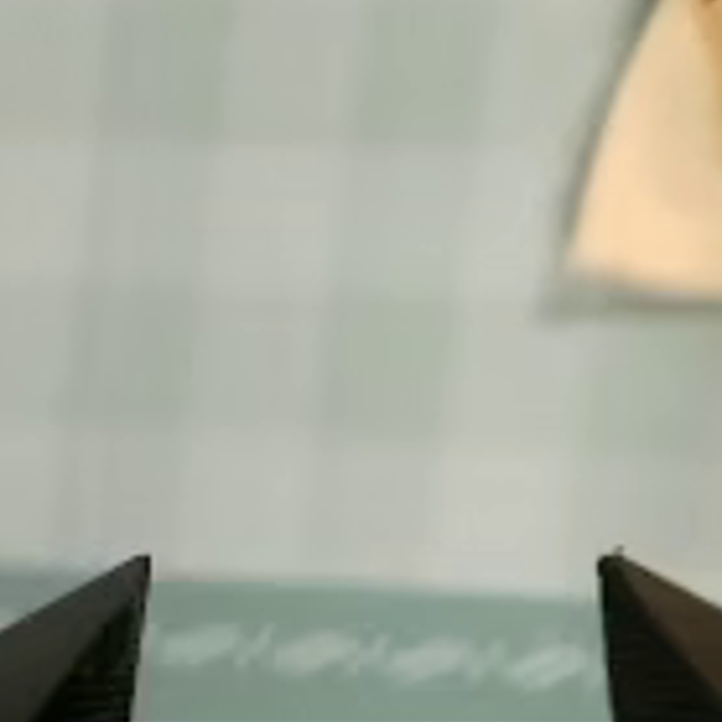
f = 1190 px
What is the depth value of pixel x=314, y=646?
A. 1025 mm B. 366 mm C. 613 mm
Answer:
B
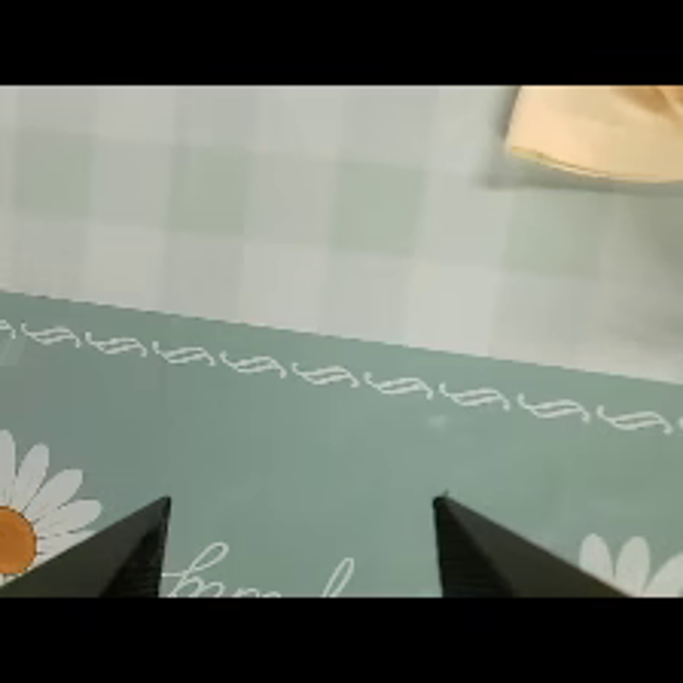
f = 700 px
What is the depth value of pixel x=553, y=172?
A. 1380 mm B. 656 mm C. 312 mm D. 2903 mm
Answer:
C
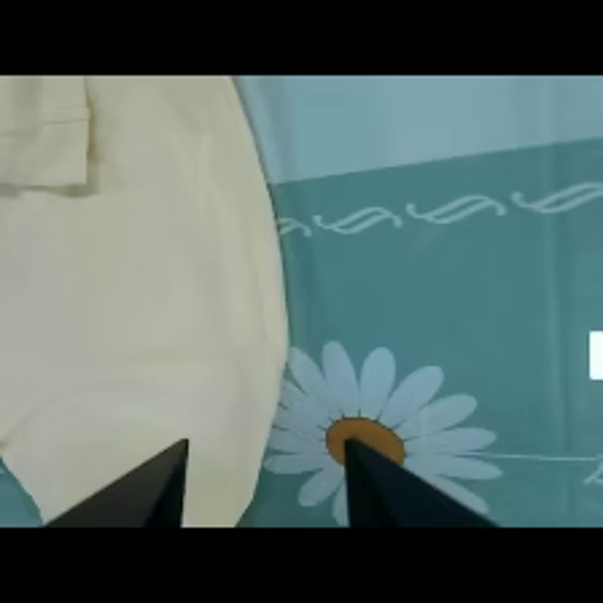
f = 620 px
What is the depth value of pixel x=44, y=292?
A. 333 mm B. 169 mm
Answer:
A
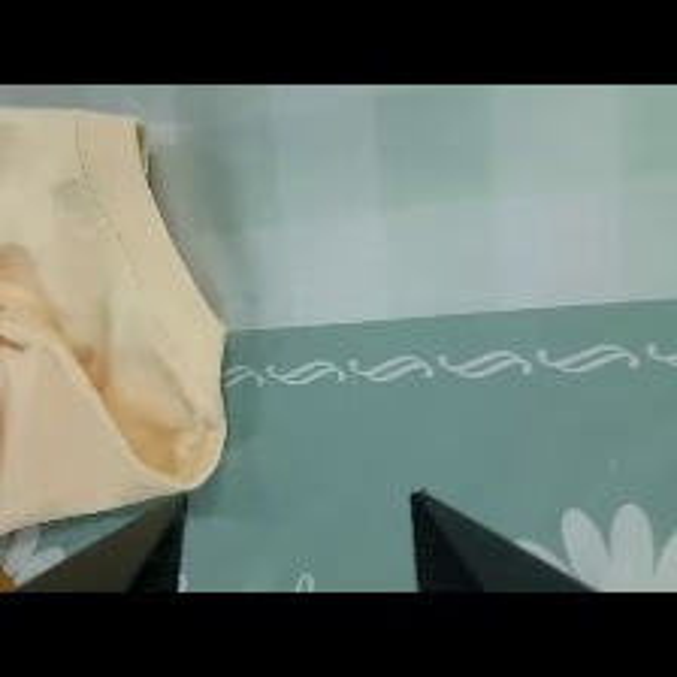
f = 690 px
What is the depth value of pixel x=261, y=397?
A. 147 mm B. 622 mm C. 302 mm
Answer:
C
